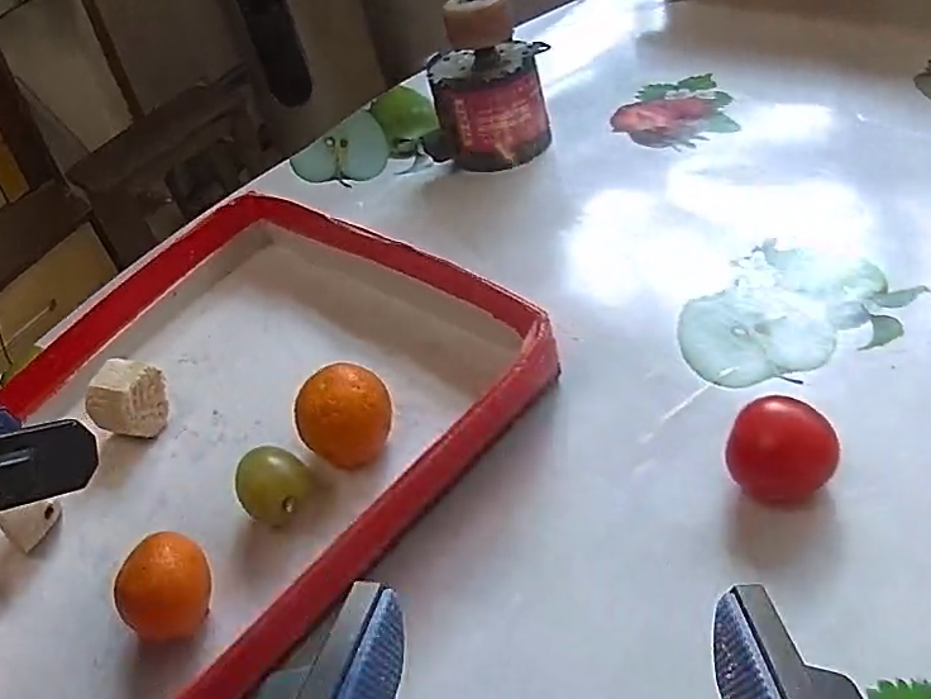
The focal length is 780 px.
Can I get the width of the red tomato at (782, 451)?
[A] 3.3 cm
[B] 1.8 cm
[A] 3.3 cm
Width across the orange at (339, 405), please.
[A] 3.5 cm
[B] 1.6 cm
[C] 2.3 cm
[A] 3.5 cm
How far does the red tomato at (782, 451) lie from the point of view of this shot?
[A] 38.2 cm
[B] 22.0 cm
[B] 22.0 cm
